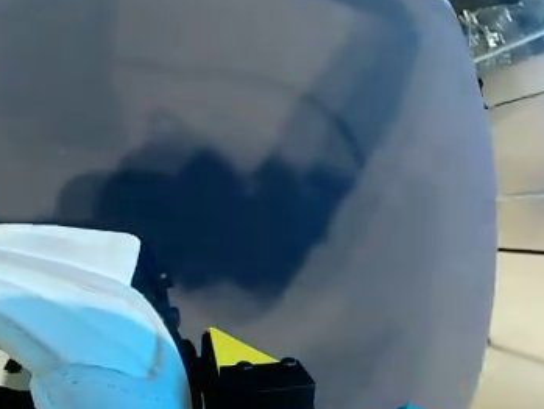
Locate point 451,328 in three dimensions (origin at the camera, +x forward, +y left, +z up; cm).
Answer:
(43.2, -29.1, -18.2)

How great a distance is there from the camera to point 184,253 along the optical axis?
27.6cm

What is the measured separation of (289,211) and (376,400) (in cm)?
28.6

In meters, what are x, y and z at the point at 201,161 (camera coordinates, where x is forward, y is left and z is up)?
(0.285, 0.061, 0.038)

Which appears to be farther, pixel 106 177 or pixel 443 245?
pixel 443 245

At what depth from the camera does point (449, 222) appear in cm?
42.7

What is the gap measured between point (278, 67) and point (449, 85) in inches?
12.54

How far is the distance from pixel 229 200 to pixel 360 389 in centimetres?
28.5

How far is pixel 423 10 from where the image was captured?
449 mm

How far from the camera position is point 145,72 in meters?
0.267

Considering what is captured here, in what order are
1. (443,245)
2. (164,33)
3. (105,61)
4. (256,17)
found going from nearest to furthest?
1. (105,61)
2. (164,33)
3. (256,17)
4. (443,245)

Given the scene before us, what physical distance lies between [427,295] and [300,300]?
20.8cm

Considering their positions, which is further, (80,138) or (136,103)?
(136,103)

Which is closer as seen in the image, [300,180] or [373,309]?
[300,180]

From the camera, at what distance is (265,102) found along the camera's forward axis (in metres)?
0.313

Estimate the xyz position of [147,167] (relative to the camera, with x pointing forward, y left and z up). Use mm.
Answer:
(265, 105, 32)

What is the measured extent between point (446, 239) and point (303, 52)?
312 millimetres

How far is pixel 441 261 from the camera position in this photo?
417 mm

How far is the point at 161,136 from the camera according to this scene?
0.889 feet

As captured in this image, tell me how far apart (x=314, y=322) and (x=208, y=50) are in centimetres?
29.0

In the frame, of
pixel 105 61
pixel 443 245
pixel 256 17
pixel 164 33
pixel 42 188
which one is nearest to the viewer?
pixel 42 188

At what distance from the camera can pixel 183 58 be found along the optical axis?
28.2cm

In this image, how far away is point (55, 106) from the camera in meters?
0.233
